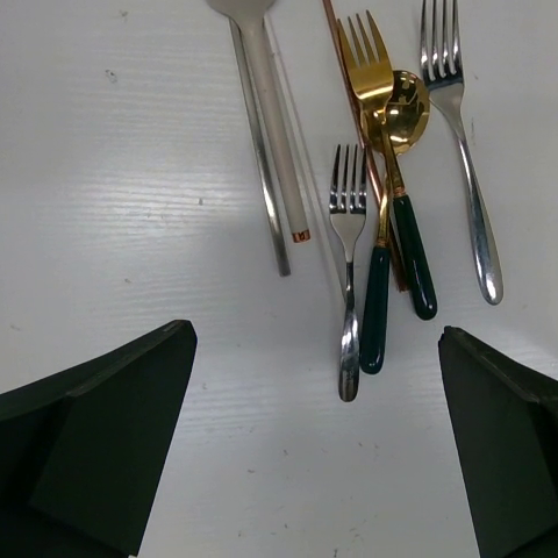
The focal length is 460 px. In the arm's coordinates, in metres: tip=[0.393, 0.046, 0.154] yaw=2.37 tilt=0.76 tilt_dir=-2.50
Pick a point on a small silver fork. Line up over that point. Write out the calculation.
Small silver fork: pixel (349, 179)
Where the gripper would land: (289, 278)
Offset right in the image ≈ 0.036 m
Offset up in the image ≈ 0.062 m
Image right, in the arm's axes = (cos(yaw), sin(yaw)) = (cos(2.37), sin(2.37)) = (-0.717, 0.697)
Image up, in the arm's axes = (-sin(yaw), cos(yaw)) = (-0.697, -0.717)
Move = offset right × image right + offset up × image up = 0.036 × (-0.717, 0.697) + 0.062 × (-0.697, -0.717) = (-0.069, -0.019) m
Target = tip + move = (0.393, 0.046) + (-0.069, -0.019) = (0.324, 0.027) m
Distance to move = √((-0.069)² + (-0.019)²) = 0.072 m
Lined up already (within 0.02 m)? 0.072 ≥ 0.02, so no
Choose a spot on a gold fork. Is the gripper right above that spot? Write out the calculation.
Gold fork: pixel (367, 66)
Where the gripper would land: (289, 278)
Offset right in the image ≈ 0.043 m
Offset up in the image ≈ 0.123 m
Image right, in the arm's axes = (cos(yaw), sin(yaw)) = (cos(2.37), sin(2.37)) = (-0.717, 0.697)
Image up, in the arm's axes = (-sin(yaw), cos(yaw)) = (-0.697, -0.717)
Move = offset right × image right + offset up × image up = 0.043 × (-0.717, 0.697) + 0.123 × (-0.697, -0.717) = (-0.117, -0.058) m
Target = tip + move = (0.393, 0.046) + (-0.117, -0.058) = (0.276, -0.012) m
Distance to move = √((-0.117)² + (-0.058)²) = 0.131 m
Lined up (within 0.02 m)? 0.131 ≥ 0.02, so no
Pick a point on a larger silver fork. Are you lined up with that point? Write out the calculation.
Larger silver fork: pixel (442, 70)
Where the gripper would land: (289, 278)
Offset right in the image ≈ 0.092 m
Offset up in the image ≈ 0.127 m
Image right, in the arm's axes = (cos(yaw), sin(yaw)) = (cos(2.37), sin(2.37)) = (-0.717, 0.697)
Image up, in the arm's axes = (-sin(yaw), cos(yaw)) = (-0.697, -0.717)
Move = offset right × image right + offset up × image up = 0.092 × (-0.717, 0.697) + 0.127 × (-0.697, -0.717) = (-0.154, -0.027) m
Target = tip + move = (0.393, 0.046) + (-0.154, -0.027) = (0.239, 0.019) m
Distance to move = √((-0.154)² + (-0.027)²) = 0.156 m
Lined up (within 0.02 m)? 0.156 ≥ 0.02, so no
